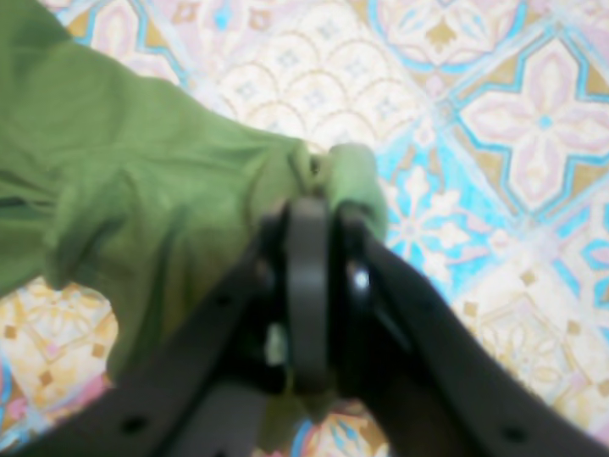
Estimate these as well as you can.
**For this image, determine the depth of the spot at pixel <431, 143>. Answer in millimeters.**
252 millimeters

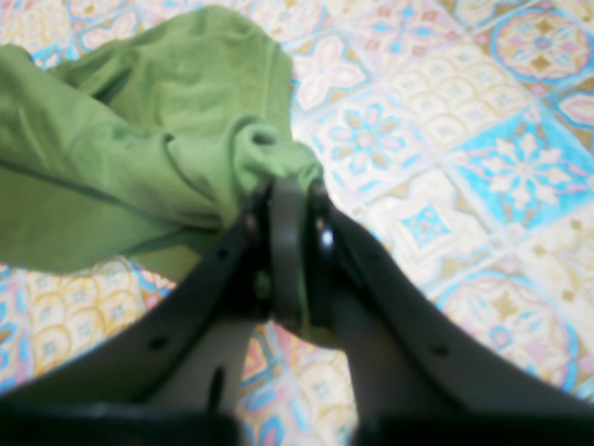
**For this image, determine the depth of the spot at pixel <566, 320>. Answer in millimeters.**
217 millimeters

